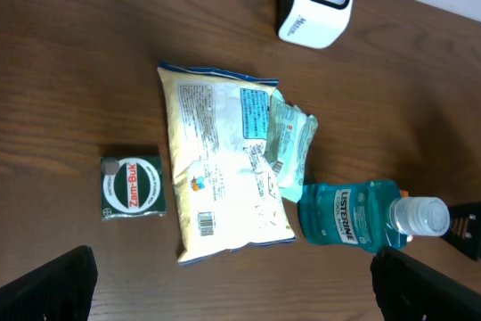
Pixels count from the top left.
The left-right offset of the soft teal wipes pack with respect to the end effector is eight centimetres to the right.
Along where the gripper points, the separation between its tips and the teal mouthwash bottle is sixteen centimetres.
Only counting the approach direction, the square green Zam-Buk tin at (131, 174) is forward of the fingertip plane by nineteen centimetres.
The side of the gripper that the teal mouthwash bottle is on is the right.
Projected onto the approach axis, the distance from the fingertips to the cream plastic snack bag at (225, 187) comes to nineteen centimetres.
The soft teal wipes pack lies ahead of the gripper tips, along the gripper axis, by twenty-seven centimetres.
